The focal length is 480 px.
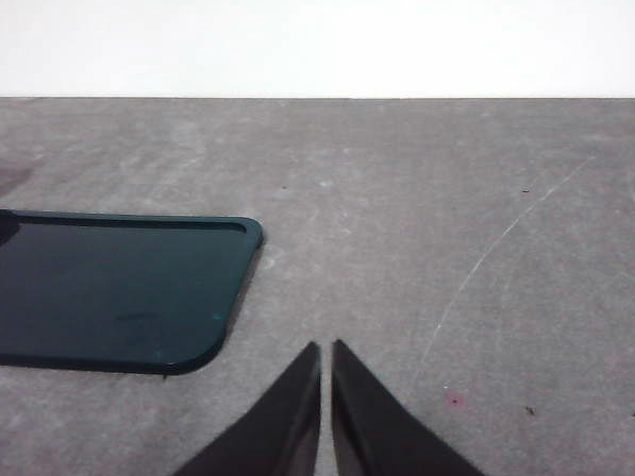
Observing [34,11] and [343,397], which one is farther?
[34,11]

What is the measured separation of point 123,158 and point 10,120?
24.5 centimetres

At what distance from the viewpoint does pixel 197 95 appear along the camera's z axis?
70.9 centimetres

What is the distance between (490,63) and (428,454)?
667 mm

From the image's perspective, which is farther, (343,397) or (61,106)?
(61,106)

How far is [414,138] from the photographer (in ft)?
1.821

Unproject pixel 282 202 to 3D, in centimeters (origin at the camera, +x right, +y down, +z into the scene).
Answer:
(-3.2, -3.2, 43.5)

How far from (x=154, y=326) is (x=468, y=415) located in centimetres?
18.9

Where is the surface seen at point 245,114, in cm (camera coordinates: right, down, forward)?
(-9.7, -16.6, 64.4)

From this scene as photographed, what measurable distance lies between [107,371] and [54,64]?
60.6 cm

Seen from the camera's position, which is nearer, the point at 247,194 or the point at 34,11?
the point at 247,194

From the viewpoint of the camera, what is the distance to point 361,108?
0.651 metres

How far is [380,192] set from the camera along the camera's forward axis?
17.50 inches

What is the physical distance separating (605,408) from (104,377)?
265 mm

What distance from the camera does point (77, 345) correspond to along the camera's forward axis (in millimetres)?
287

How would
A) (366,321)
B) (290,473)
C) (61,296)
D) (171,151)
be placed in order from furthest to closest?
(171,151), (61,296), (366,321), (290,473)

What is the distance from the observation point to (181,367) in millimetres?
270

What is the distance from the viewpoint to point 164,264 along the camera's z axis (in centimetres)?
35.6

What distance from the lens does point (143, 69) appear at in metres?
0.698

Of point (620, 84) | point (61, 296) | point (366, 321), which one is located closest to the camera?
point (366, 321)

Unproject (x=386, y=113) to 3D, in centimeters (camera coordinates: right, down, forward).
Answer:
(9.1, -16.4, 63.1)

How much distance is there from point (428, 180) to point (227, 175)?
0.656ft

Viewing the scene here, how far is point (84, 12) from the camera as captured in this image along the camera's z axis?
664 millimetres
